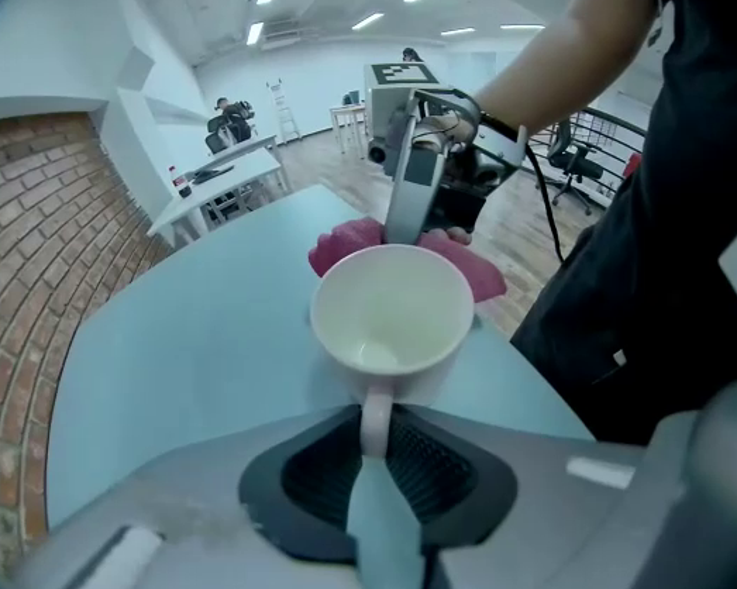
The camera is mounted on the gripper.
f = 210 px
Give an estimate of the distance between the surface at (248, 298) and the surface at (412, 127). Measure in centimetres.

About 25.7 cm.

closest to cam between the surface at (502, 388) and the surface at (324, 451)?

The surface at (324, 451).

Which sits in front relative to the camera, the surface at (474, 138) or the surface at (248, 298)?

The surface at (474, 138).

what depth is the surface at (481, 240) at
Measure in centimetres.

About 152.3 cm.

Estimate how far from the lens the surface at (468, 391) is. Measure in centimetres.

About 15.2 cm.

distance from camera to the surface at (412, 127) in centimetres?

About 12.6 cm.

How far would I have to move to get from the surface at (468, 391) to the surface at (324, 451) in a straight line in centimetres?

About 12.7 cm.

